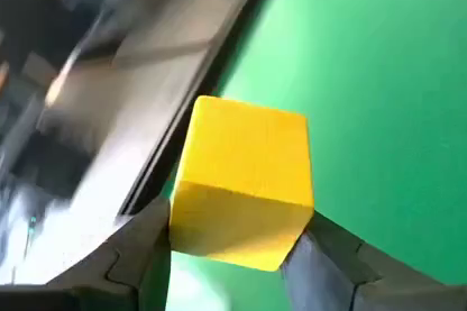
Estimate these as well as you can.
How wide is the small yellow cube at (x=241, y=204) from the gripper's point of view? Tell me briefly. The small yellow cube at (x=241, y=204) is roughly 29mm across.
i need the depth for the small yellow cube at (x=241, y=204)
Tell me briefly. The distance between the lens and the small yellow cube at (x=241, y=204) is 77mm.
